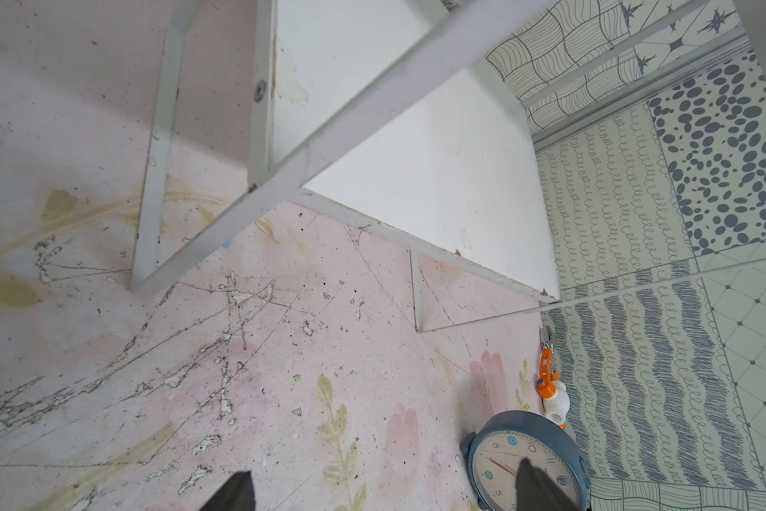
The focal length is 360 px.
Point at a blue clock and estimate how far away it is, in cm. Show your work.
Pixel: (516, 435)
Edges: (469, 480), (581, 452)
Span in the image = sqrt((581 - 469)^2 + (480 - 452)^2) = 115 px
Actual span ≈ 12.9 cm
Distance from the camera = focal length * actual span / span in the image = 360 * 12.9 / 115 = 40.4 cm
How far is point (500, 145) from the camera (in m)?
0.293
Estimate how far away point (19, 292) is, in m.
0.185
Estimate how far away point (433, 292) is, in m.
0.467
